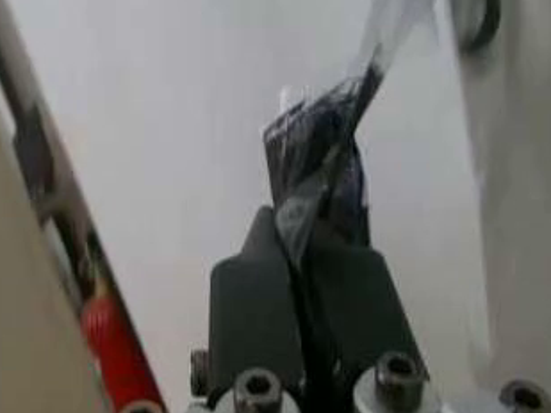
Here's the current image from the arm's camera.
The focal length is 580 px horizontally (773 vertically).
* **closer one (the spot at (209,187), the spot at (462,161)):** the spot at (462,161)
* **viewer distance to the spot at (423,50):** 42 centimetres
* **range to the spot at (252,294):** 11 centimetres
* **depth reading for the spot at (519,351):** 38 centimetres
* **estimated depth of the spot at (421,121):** 43 centimetres
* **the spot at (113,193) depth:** 82 centimetres
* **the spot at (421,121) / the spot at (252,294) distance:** 35 centimetres
